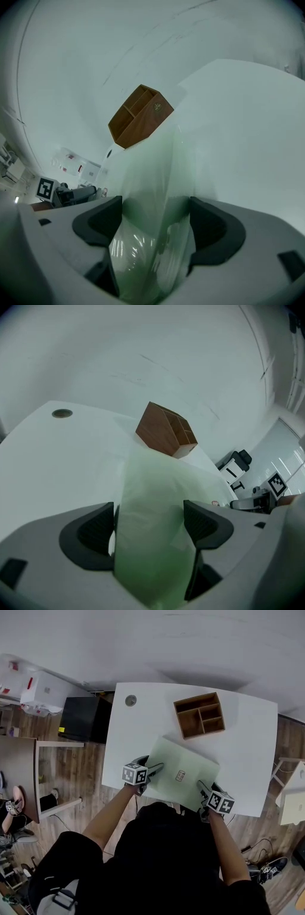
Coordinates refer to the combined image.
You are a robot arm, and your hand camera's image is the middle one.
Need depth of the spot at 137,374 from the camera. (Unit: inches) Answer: I'd say 15.9 in.
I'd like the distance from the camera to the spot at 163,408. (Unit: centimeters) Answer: 30.7 cm.
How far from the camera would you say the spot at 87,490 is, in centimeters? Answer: 13.2 cm or so.
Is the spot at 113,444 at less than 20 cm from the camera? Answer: No.
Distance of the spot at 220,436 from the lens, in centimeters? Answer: Its depth is about 111.5 cm.
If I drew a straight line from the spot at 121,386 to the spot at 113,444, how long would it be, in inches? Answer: Looks like 16.9 in.
